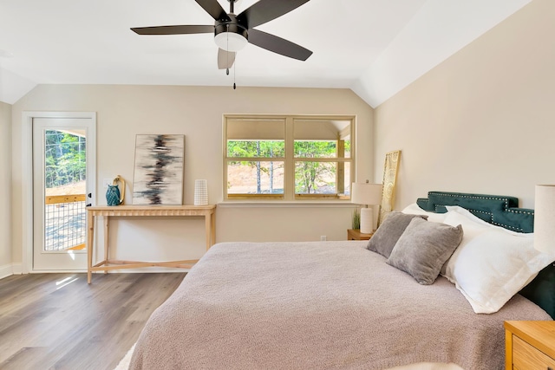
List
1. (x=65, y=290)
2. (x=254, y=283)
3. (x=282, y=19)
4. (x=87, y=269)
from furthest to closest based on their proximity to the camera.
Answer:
(x=87, y=269) → (x=65, y=290) → (x=282, y=19) → (x=254, y=283)

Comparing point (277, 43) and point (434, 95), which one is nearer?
point (277, 43)

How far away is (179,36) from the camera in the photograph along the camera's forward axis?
2.31 m

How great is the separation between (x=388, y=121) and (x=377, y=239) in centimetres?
178

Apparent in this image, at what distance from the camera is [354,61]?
2.84 meters

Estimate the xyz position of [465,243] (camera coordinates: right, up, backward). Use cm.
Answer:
(109, -34, -146)

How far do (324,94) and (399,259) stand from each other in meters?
2.66

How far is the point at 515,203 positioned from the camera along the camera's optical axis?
1.50 meters

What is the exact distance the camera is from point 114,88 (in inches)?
136

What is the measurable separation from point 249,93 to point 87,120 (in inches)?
89.5

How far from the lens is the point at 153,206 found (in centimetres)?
324

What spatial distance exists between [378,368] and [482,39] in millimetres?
2182

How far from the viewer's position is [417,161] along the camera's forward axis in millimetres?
2549

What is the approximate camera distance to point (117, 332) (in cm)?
209

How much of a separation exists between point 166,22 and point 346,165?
2.79m

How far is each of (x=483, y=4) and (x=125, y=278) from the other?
4.39 meters

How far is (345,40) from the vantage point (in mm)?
2389

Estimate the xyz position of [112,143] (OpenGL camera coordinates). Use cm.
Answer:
(-228, 58, -347)

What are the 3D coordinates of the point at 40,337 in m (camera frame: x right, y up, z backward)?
(-1.91, -1.23, -2.03)

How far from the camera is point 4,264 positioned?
3.32m

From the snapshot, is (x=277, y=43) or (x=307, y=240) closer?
(x=277, y=43)

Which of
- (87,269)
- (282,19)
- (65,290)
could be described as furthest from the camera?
(87,269)

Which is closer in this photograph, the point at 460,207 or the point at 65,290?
the point at 460,207
